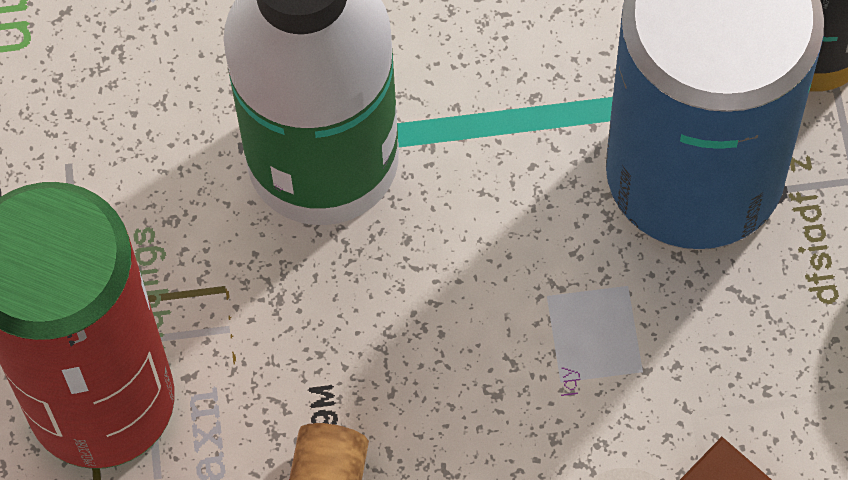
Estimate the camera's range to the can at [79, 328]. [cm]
78.8
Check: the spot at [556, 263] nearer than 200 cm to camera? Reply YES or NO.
YES.
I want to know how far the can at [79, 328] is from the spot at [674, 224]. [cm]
23.5
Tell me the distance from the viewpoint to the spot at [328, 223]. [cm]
94.2
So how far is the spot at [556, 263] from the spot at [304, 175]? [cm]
10.1
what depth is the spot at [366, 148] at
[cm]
89.9
